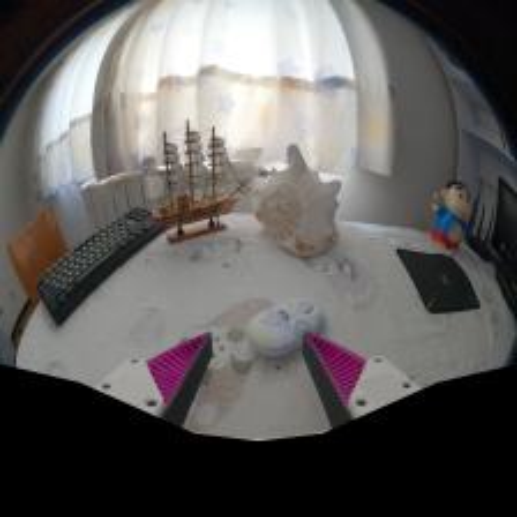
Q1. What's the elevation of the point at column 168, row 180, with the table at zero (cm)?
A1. 13.1 centimetres

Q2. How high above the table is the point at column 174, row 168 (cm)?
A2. 15.2 centimetres

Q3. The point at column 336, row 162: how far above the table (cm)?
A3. 14.6 centimetres

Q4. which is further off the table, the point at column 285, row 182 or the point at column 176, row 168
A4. the point at column 176, row 168

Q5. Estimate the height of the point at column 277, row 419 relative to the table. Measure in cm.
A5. 0.0 centimetres

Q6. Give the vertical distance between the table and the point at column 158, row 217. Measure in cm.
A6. 6.8 centimetres

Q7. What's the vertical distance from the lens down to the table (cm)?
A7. 20.6 centimetres

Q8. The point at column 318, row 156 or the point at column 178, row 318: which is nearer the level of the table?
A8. the point at column 178, row 318

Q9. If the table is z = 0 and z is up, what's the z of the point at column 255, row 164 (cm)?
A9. 10.2 centimetres

